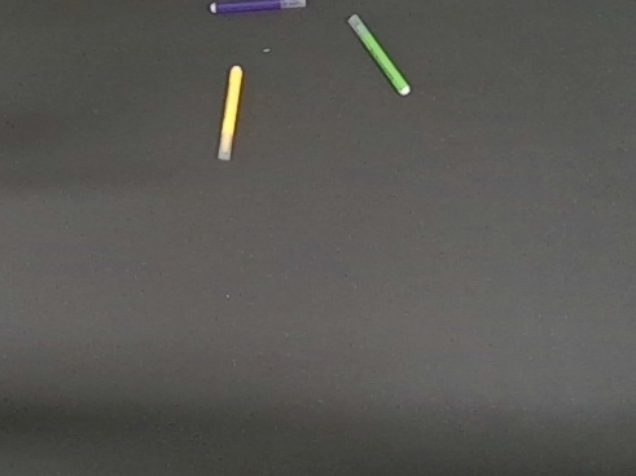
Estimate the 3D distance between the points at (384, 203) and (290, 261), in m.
0.141
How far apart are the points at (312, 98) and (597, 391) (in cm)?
48.8
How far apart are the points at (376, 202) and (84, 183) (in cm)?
37.6
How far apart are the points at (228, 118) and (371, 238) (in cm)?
24.0
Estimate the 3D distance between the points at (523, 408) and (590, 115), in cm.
38.8
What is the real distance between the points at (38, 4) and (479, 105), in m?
0.621
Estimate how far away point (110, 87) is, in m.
1.148
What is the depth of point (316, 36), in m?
1.159
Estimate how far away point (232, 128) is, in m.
1.112
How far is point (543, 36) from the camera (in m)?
1.143
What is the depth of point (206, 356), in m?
1.019
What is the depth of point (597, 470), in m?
0.950
